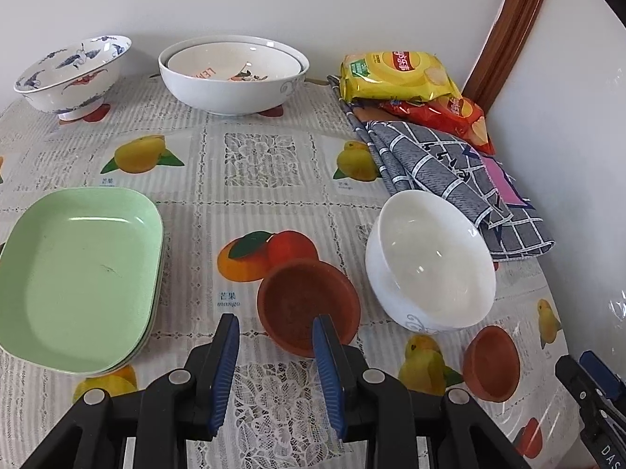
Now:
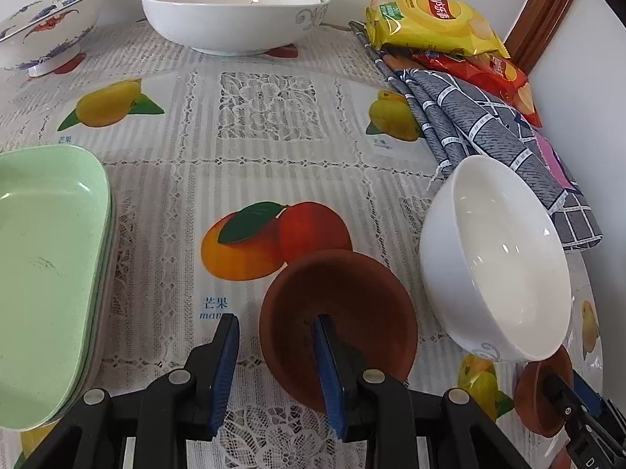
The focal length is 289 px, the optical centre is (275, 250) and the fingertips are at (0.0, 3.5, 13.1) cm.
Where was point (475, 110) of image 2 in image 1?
[417, 153]
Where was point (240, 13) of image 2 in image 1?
[238, 87]
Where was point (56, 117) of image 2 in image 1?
[98, 162]
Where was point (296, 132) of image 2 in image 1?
[280, 180]
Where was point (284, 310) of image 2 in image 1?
[273, 300]
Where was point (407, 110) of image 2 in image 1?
[368, 155]
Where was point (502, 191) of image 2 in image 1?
[430, 214]
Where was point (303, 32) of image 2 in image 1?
[287, 97]
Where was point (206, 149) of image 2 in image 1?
[217, 194]
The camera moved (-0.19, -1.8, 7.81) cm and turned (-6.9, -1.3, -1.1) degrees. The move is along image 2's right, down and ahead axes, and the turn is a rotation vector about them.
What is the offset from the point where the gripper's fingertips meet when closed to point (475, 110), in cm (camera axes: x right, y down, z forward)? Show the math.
In image 1: (417, 153)
Lens distortion: too large to triangulate
Depth by eye ~ 16.7 cm
Right of the camera ~ 15.7 cm
Down from the camera ~ -11.0 cm
Offset = (right, down, depth) - fingertips = (15.7, -11.0, 16.7) - (0.0, 3.5, 13.1) = (15.7, -14.5, 3.6) cm
Would closing now pinch that exact spot? no
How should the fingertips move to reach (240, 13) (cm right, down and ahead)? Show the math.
In image 1: (238, 87)
Lens distortion: too large to triangulate
Depth by eye ~ 16.6 cm
Right of the camera ~ -2.7 cm
Down from the camera ~ -18.3 cm
Offset = (right, down, depth) - fingertips = (-2.7, -18.3, 16.6) - (0.0, 3.5, 13.1) = (-2.7, -21.8, 3.5) cm
Would closing now pinch that exact spot? no
